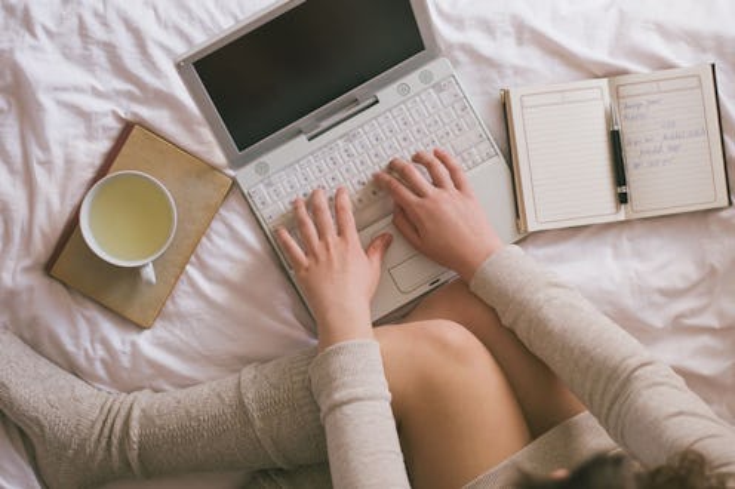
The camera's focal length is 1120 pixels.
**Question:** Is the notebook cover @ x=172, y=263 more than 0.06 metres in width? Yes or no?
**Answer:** Yes.

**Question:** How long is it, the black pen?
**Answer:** About 0.12 metres.

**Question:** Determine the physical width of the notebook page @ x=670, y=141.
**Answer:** About 0.11 metres.

